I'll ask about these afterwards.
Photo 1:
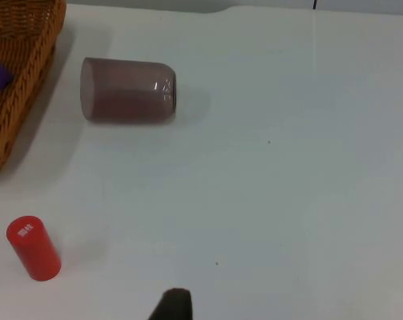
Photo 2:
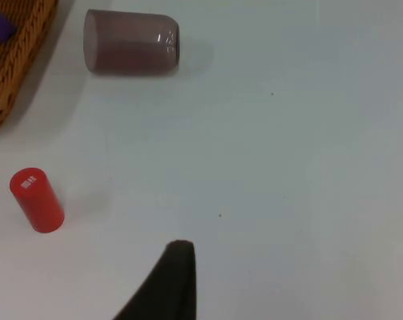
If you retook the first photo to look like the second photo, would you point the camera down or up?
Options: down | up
down

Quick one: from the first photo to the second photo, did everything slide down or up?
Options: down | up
up

